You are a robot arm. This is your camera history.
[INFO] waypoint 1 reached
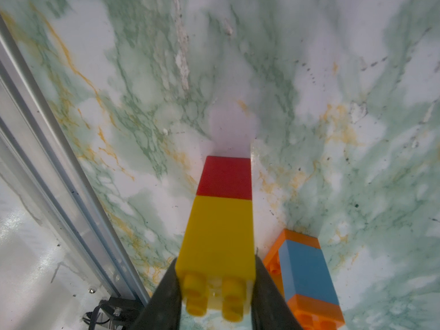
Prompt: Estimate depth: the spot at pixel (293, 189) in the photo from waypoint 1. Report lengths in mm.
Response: 149mm

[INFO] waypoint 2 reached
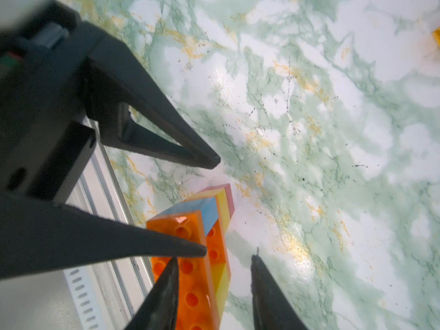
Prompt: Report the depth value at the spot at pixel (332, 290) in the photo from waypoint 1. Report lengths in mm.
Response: 143mm

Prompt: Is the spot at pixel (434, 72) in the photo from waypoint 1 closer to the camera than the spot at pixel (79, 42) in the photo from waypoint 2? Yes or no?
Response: no

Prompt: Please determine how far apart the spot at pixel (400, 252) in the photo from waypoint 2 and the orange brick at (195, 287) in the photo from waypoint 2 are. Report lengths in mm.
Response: 232mm

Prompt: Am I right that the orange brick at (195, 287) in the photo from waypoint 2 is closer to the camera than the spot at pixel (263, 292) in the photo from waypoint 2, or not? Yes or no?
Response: no

